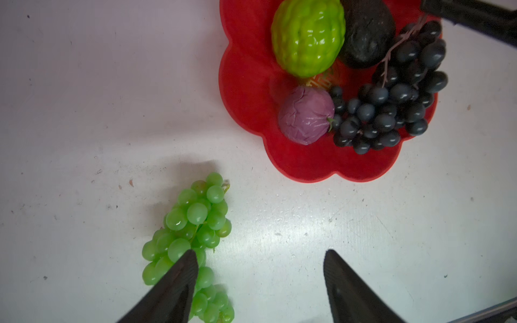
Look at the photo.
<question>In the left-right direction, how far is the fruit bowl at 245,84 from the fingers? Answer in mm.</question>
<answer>About 14 mm left.</answer>
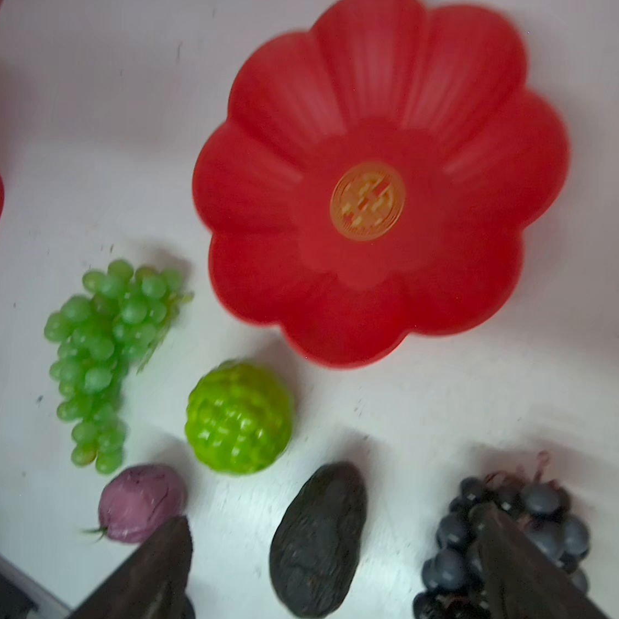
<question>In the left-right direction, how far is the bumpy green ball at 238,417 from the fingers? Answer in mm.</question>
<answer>About 69 mm left.</answer>
